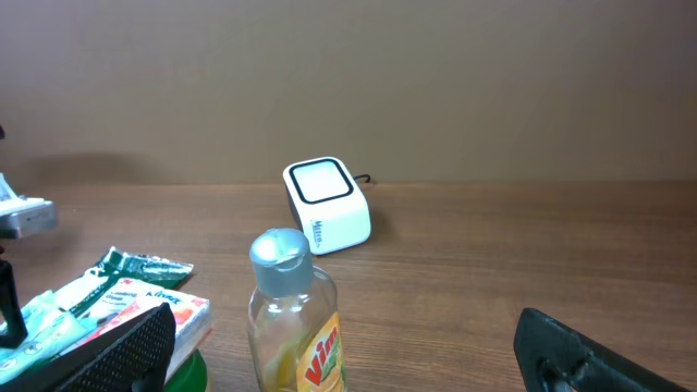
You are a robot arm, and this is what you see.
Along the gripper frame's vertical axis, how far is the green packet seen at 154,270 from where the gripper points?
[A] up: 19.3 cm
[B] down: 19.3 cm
[B]
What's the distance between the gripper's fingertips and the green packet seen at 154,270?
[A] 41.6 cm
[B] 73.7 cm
[A]
